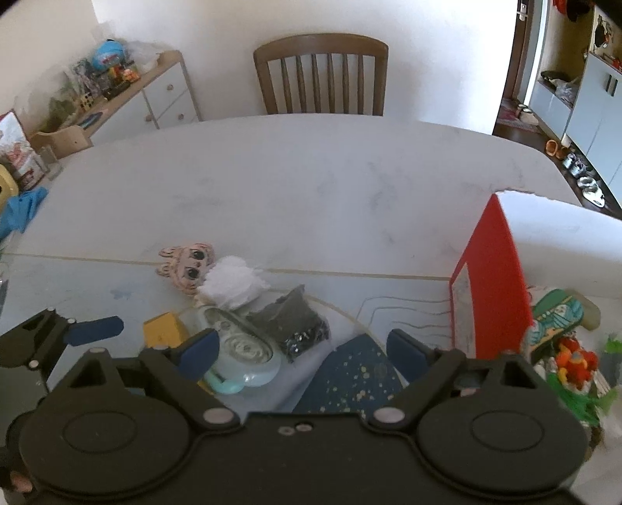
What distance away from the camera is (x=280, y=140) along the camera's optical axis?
38.8cm

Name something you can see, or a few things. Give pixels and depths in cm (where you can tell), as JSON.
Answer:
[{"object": "blue cloth", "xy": [21, 212]}, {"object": "dark bag", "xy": [292, 326], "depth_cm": 20.7}, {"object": "mint green case", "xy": [249, 350], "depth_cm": 19.3}, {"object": "red box", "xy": [494, 288], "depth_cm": 14.5}, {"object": "wooden chair", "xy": [321, 44], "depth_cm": 75.6}]

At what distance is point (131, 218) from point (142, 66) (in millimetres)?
851

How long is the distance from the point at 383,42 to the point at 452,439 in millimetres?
1031

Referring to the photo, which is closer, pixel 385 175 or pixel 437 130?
pixel 385 175

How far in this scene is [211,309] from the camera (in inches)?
8.48

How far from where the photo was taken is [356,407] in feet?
0.62

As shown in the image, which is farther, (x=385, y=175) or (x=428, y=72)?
(x=428, y=72)

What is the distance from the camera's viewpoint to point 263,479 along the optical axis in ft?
0.13

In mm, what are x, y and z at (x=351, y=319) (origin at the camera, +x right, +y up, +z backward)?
(38, -44, -230)

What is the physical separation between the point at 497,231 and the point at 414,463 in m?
0.15

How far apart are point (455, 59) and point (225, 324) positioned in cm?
115.5

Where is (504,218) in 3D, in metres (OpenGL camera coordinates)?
(0.117, 0.028, -0.139)

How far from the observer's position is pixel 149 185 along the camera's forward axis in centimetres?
37.0

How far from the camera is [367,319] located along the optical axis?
229mm

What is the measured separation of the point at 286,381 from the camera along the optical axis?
0.21m

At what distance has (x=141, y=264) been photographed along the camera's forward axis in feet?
0.94

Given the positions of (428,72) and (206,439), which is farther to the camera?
(428,72)
